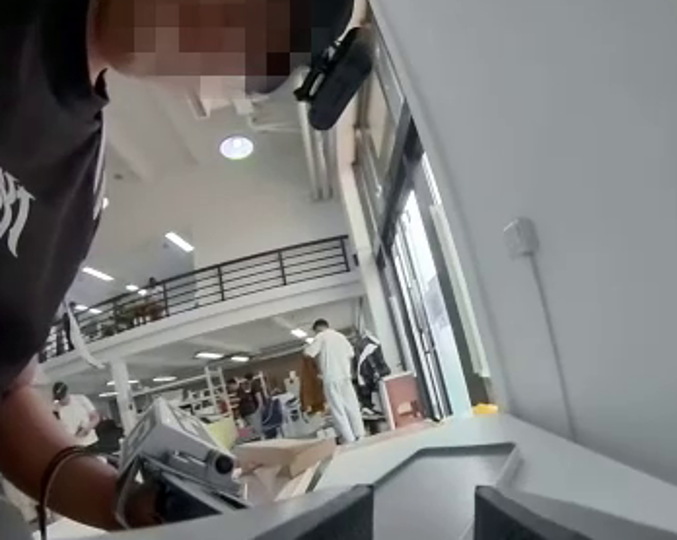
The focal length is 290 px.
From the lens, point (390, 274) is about 419 cm away.
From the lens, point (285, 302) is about 589 cm away.
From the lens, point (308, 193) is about 650 cm away.
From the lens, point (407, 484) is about 50 cm away.
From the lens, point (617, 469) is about 26 cm away.
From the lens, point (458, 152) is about 97 cm away.
